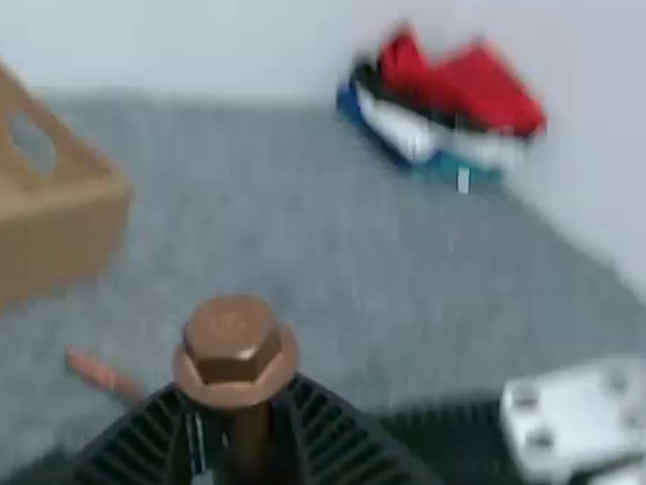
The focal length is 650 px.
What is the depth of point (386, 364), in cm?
41.7
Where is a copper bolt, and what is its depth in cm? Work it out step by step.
Location: (235, 358)
Opposite edges: (175, 363), (274, 395)
Size in pixels = sqrt((274 - 175)^2 + (395 - 363)^2) = 104 px
Physical size ≈ 1.7 cm
Distance from the camera = focal length * physical size / size in pixels = 650 * 1.7 / 104 = 10.6 cm
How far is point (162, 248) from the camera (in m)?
0.42
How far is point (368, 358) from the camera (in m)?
0.41
